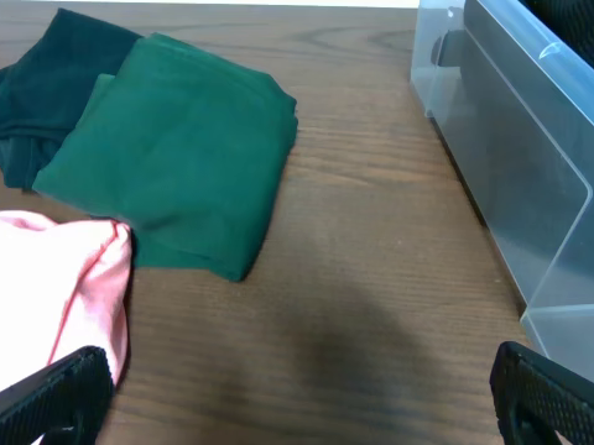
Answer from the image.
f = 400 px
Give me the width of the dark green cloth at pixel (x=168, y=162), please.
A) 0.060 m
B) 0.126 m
B
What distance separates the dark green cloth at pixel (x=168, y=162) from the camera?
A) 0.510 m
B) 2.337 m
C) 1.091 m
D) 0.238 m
D
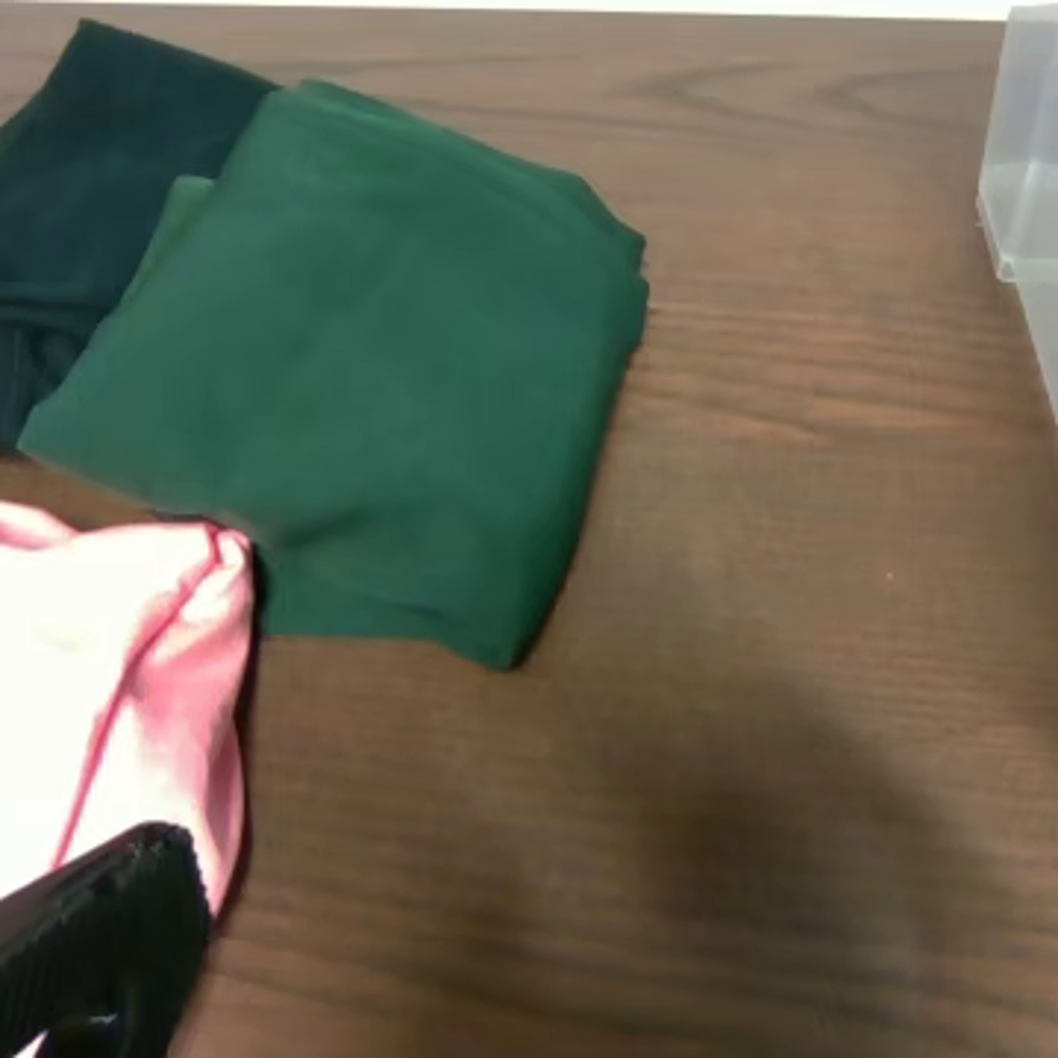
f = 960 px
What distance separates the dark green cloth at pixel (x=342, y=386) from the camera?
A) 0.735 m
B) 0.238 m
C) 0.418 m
B
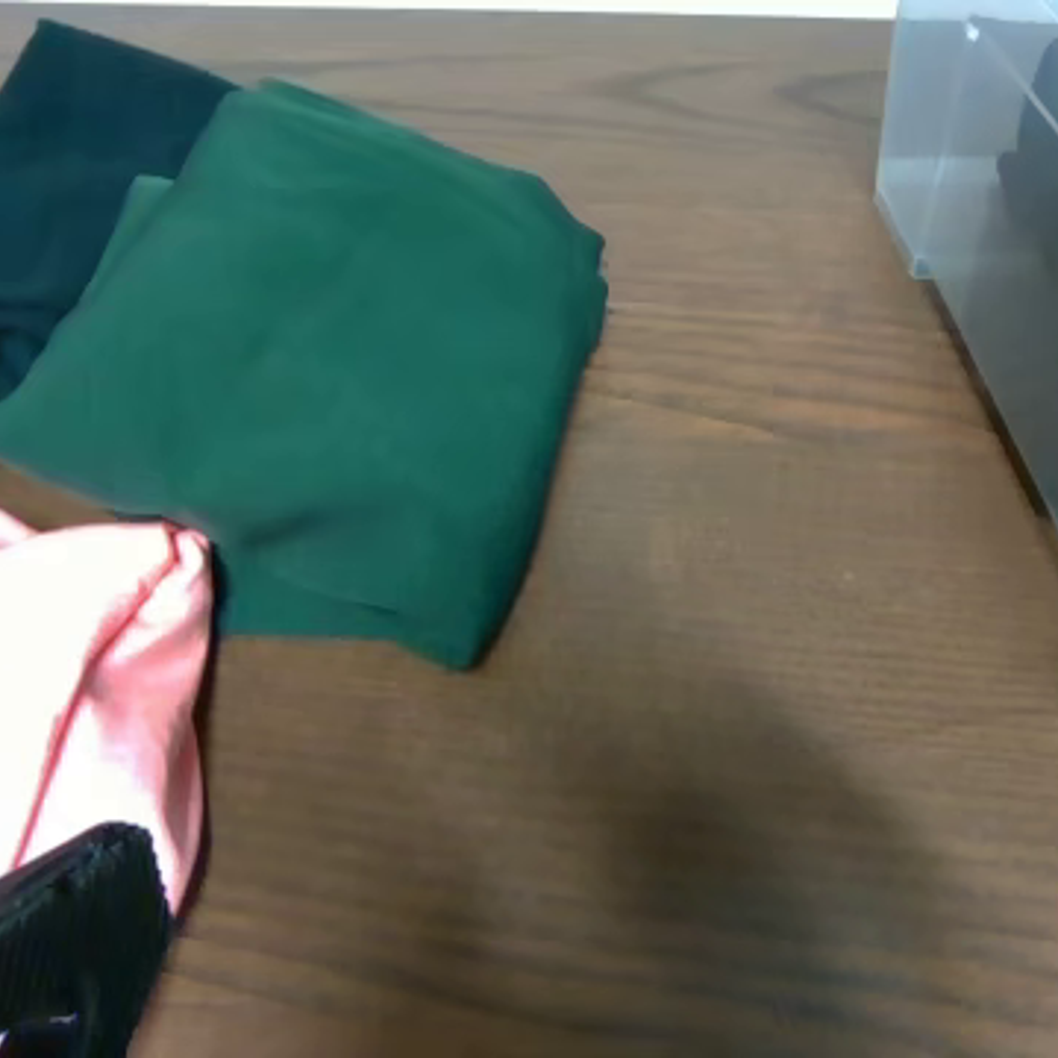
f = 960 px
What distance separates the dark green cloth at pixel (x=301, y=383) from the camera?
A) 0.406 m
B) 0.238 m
B
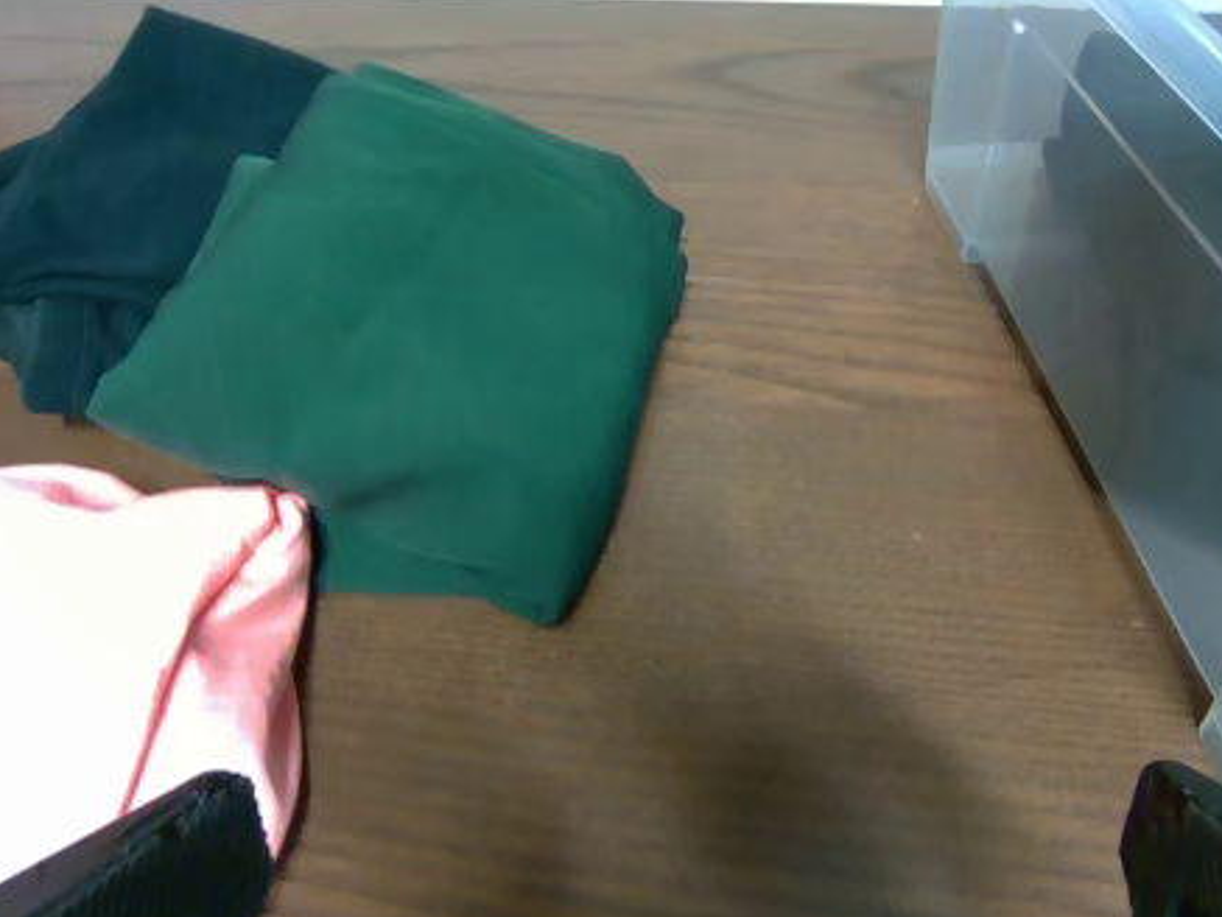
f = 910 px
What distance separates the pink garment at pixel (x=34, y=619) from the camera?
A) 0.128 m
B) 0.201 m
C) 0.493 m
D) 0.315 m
B
